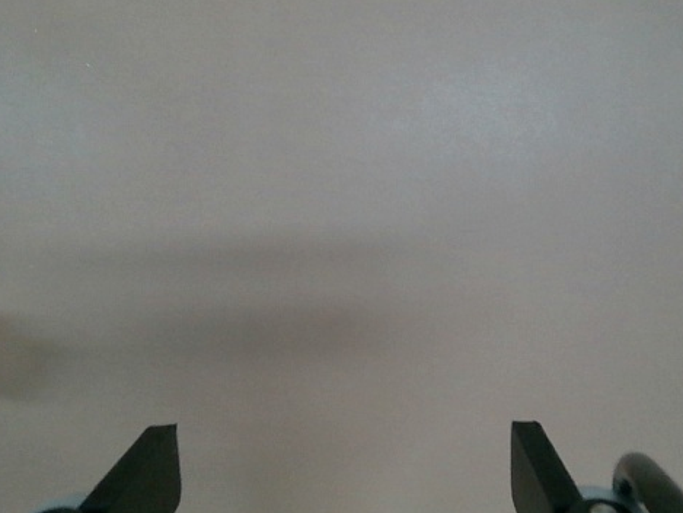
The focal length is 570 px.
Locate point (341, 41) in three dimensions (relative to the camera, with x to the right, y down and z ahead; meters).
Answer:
(0.000, -0.214, 0.552)

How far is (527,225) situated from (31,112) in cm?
52.6

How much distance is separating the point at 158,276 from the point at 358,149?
25.1 cm

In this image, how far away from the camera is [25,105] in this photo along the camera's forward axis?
598 mm

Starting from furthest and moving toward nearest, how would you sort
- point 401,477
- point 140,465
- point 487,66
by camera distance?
point 401,477 → point 487,66 → point 140,465

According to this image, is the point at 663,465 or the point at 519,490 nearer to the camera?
the point at 519,490

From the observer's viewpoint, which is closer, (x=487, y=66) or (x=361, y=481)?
(x=487, y=66)

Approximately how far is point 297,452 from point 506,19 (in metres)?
0.50

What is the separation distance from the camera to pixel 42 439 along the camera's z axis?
0.66 m

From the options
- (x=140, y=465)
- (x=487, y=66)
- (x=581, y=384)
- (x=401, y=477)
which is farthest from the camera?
(x=401, y=477)

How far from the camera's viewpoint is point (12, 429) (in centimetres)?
65.7

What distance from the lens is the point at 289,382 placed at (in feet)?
2.02

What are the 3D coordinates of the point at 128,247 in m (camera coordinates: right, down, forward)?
(-0.223, -0.011, 0.610)

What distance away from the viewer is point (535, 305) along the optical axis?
0.57 meters

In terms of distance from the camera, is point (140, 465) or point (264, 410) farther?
point (264, 410)

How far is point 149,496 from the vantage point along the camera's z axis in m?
0.14

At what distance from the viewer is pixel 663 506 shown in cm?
10.4

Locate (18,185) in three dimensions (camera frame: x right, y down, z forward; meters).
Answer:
(-0.339, -0.075, 0.612)

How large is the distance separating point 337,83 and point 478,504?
47.2 centimetres

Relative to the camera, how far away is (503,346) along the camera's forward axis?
583 millimetres

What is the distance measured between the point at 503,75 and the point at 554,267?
20.1 centimetres

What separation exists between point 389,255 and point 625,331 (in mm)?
257

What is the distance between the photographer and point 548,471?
0.12 metres
